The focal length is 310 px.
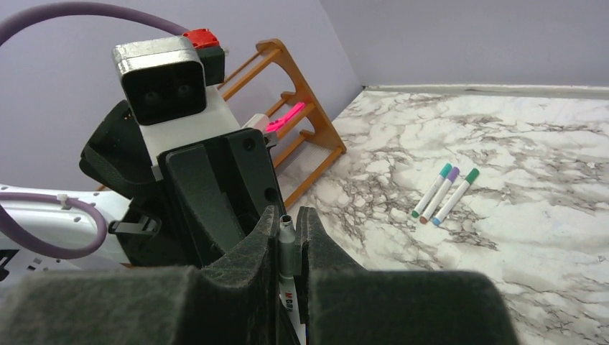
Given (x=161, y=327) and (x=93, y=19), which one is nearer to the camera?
(x=161, y=327)

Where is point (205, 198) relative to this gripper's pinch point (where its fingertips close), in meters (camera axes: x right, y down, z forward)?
(-0.047, -0.006, 0.017)

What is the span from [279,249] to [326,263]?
1.8 cm

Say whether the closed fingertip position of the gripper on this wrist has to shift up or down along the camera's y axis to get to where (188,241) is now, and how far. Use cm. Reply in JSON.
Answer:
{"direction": "down", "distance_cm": 2.1}

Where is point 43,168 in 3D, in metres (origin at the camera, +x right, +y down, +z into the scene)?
(-0.515, -0.012, 0.601)

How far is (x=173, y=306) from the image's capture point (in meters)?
0.032

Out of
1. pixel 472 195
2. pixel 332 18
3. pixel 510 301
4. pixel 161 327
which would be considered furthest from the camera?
pixel 332 18

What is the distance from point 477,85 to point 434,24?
166mm

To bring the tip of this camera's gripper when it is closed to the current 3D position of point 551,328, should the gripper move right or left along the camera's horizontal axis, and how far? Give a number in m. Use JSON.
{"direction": "right", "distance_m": 0.275}

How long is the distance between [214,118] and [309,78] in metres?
0.736

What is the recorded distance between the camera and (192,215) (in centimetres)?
16.4

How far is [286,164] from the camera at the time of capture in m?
0.853

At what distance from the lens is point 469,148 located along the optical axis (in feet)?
1.881

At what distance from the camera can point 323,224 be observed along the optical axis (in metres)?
0.631

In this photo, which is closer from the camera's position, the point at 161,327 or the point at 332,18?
the point at 161,327

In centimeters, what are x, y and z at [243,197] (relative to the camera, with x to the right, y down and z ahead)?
(-3.8, 1.4, 18.7)

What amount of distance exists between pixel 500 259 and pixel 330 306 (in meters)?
0.471

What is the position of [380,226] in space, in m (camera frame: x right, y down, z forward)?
(0.132, 0.092, 0.553)

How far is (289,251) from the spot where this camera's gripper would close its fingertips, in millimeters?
43

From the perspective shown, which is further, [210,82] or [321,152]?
[321,152]

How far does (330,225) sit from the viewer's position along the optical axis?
0.620 meters

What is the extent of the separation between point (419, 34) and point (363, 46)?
18.9 cm

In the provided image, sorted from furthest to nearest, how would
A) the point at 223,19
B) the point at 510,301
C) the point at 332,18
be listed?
1. the point at 332,18
2. the point at 223,19
3. the point at 510,301

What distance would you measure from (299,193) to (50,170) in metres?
0.505

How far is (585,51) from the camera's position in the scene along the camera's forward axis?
510 millimetres

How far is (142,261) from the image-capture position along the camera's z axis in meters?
0.285

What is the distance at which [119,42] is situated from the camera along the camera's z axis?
0.624 meters
